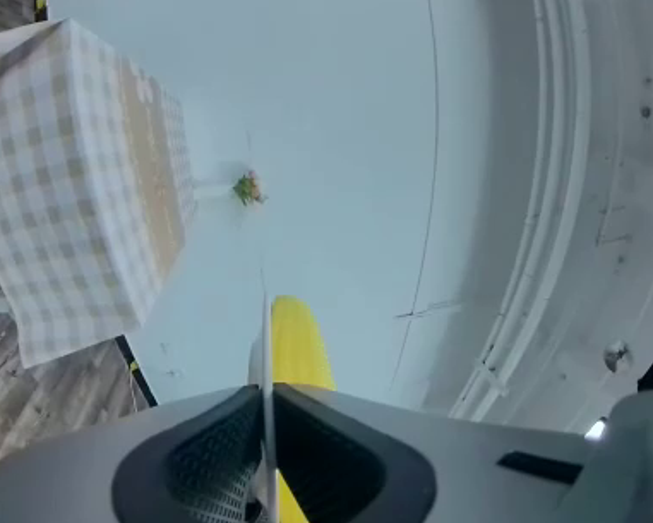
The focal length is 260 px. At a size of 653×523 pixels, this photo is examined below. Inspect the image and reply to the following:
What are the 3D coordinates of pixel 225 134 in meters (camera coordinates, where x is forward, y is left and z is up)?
(1.133, 0.472, 0.636)

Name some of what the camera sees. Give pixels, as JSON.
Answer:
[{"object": "plate", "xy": [266, 342]}, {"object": "corn", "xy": [300, 342]}]

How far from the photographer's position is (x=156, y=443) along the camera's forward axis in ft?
0.173

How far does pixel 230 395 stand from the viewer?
8.7 cm

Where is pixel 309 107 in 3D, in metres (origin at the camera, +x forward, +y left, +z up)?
(1.216, 0.057, 0.783)

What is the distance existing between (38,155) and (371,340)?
2110 millimetres

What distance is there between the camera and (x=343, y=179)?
1426mm

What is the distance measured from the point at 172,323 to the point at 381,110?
1.791 m

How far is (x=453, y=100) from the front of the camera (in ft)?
4.760

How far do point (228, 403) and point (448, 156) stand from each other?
185.3 cm

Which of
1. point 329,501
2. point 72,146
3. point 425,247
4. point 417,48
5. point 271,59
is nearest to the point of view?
point 329,501

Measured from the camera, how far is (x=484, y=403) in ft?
6.880

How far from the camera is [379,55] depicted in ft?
3.997

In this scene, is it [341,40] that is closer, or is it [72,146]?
[72,146]

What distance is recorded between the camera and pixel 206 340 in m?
1.571

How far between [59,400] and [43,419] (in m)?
0.137

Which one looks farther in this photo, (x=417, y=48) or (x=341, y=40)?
(x=417, y=48)

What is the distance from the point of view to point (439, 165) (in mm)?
1589
